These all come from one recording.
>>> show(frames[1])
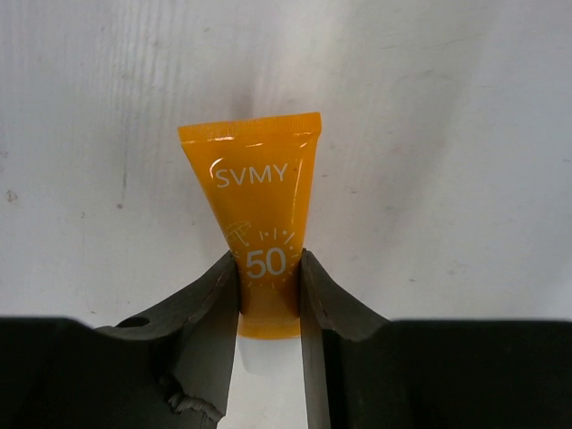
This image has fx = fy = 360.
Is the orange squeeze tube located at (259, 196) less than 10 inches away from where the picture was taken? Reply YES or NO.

YES

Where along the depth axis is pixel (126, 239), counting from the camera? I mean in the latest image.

7.1 inches or so.

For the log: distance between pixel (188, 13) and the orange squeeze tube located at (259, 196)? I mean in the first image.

My estimate is 3.4 inches.

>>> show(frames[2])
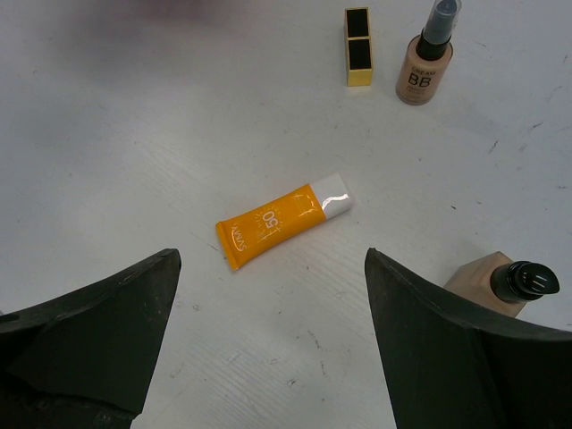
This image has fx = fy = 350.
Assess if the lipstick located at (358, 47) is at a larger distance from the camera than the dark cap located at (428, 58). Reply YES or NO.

YES

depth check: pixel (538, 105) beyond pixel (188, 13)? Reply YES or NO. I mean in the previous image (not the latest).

YES

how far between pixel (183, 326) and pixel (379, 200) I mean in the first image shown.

The distance is about 5.4 inches.

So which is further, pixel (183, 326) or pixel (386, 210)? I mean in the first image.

I'd go with pixel (386, 210).

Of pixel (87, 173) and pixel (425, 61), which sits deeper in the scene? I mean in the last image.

Pixel (87, 173) is more distant.

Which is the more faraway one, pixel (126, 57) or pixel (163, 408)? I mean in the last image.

The farther one is pixel (126, 57).

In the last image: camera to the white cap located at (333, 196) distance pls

Maybe 11.5 inches.

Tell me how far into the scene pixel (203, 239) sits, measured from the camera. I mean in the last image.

It's about 12.3 inches away.

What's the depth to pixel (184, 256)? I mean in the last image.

Close to 12.2 inches.

